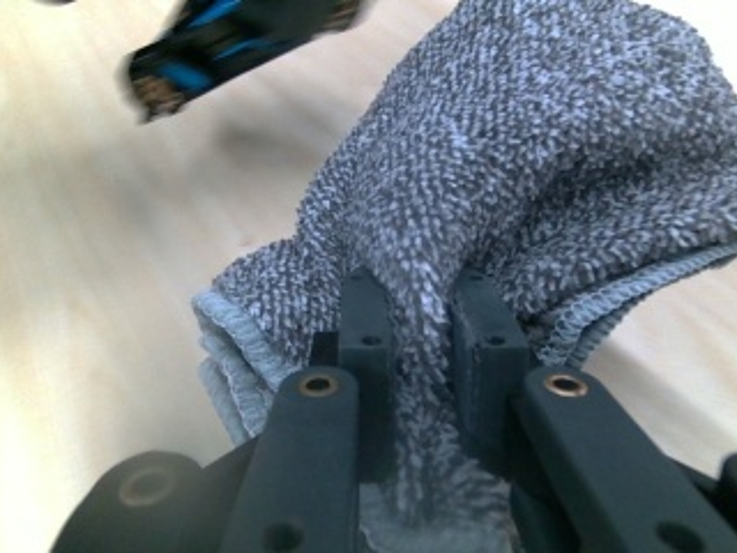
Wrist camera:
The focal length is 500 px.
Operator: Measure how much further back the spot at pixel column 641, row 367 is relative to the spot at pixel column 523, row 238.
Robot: about 7.1 centimeters
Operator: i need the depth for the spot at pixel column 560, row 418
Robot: about 6.3 centimeters
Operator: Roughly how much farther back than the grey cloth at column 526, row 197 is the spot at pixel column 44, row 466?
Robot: about 9.0 centimeters
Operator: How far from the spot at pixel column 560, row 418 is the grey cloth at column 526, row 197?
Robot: about 4.5 centimeters
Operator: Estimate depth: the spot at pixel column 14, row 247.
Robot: about 25.0 centimeters
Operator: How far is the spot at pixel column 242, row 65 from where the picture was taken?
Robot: about 18.2 centimeters
